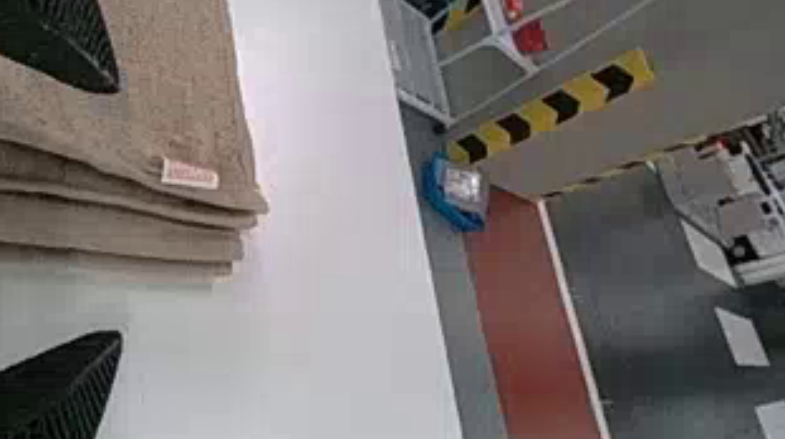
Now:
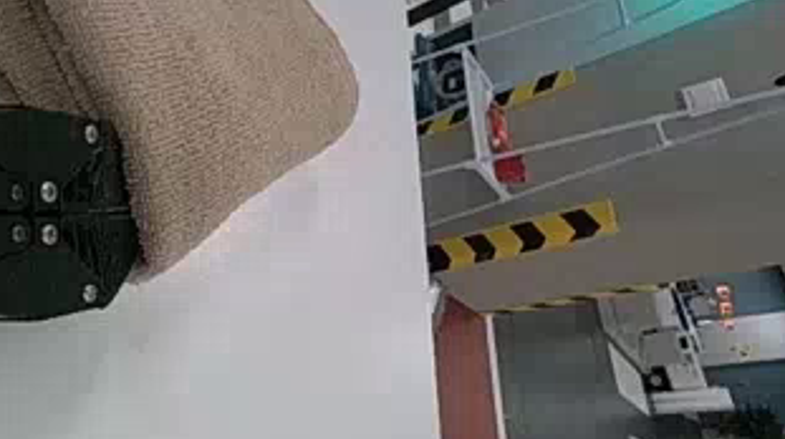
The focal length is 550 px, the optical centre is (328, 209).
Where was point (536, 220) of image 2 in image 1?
[567, 87]
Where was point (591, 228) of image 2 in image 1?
[625, 82]
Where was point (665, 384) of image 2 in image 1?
[750, 254]
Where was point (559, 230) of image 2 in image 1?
[592, 93]
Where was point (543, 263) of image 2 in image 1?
[583, 131]
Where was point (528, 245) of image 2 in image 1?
[564, 116]
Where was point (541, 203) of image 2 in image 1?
[570, 67]
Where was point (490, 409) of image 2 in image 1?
[556, 291]
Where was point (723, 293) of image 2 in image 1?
out of view
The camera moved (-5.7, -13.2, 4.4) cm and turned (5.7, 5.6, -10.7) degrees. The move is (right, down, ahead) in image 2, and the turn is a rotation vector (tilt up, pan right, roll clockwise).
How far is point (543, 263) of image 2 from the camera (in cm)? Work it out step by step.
Match in image 1: (583, 131)
Lens distortion: small
Corrected for the turn = (583, 131) rotated by (-5.7, -5.6, 10.7) degrees = (524, 229)
Shift in y = 229 - 263 = -34 px
Pixels from centre = 229 - 209 = 20 px
Depth = (focal length * move down - pixels from centre * move ahead) / shift = (550 * (-13.2) - 20 * 4.4) / (-34) = (-7260 - 88) / (-34) = -7348 / (-34) = 216.1 cm
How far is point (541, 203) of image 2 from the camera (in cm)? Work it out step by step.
Match in image 1: (570, 67)
Lens distortion: small
Corrected for the turn = (570, 67) rotated by (-5.7, -5.6, 10.7) degrees = (521, 168)
Shift in y = 168 - 203 = -35 px
Pixels from centre = 168 - 209 = -41 px
Depth = (focal length * move down - pixels from centre * move ahead) / shift = (550 * (-13.2) - (-41) * 4.4) / (-35) = (-7260 - (-180.4)) / (-35) = -7079.6 / (-35) = 202.3 cm
